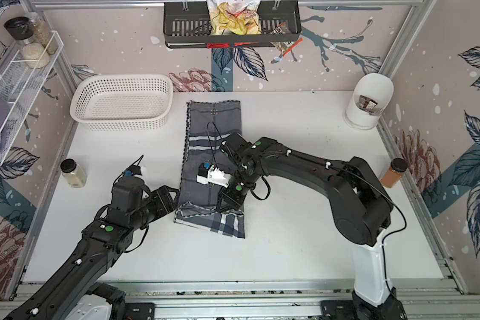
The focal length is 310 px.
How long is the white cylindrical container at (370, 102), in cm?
20.1
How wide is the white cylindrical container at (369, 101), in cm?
11.7
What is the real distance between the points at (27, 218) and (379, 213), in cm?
95.6
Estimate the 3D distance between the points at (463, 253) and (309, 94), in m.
0.686
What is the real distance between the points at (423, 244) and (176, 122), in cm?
85.6
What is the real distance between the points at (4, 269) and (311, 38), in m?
1.190
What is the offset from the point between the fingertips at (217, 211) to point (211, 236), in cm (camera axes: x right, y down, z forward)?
-1.8, 7.2, 0.3
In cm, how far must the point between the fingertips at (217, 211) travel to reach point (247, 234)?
11.1
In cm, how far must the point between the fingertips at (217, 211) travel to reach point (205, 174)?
12.7
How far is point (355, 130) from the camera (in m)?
1.118
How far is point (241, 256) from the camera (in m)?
0.849
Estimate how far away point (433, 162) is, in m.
0.954
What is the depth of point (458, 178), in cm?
86.1
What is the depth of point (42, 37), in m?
0.869
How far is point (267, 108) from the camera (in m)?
1.198
